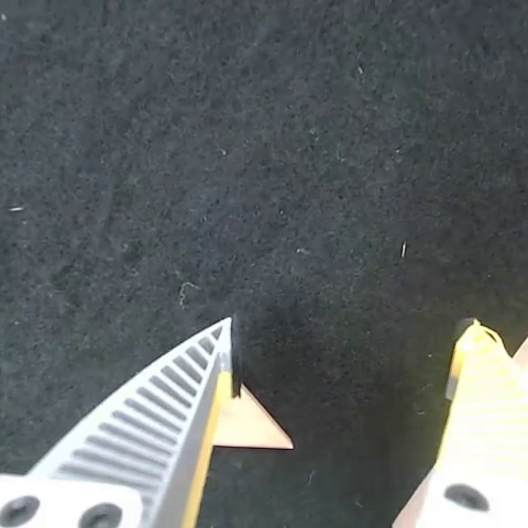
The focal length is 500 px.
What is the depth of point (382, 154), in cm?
15.1
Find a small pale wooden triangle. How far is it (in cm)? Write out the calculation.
Position in the image: (244, 426)
Edge pixels: (253, 446), (255, 398)
Span in the image = sqrt((255 - 253)^2 + (446 - 398)^2) = 48 px
True span ≈ 1.4 cm
Depth = focal length * true span / span in the image = 500 * 1.4 / 48 = 14.6 cm
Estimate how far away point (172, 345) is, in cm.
14.6
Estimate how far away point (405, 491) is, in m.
0.156
